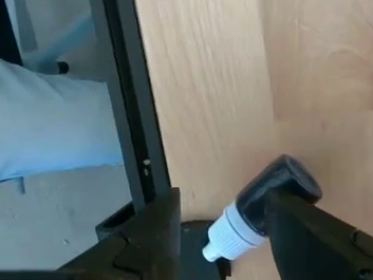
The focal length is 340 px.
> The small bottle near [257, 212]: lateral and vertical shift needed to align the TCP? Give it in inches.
right 0.4 and down 0.0
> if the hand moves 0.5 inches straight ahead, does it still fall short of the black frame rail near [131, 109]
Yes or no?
yes
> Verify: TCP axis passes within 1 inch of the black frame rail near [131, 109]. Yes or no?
no
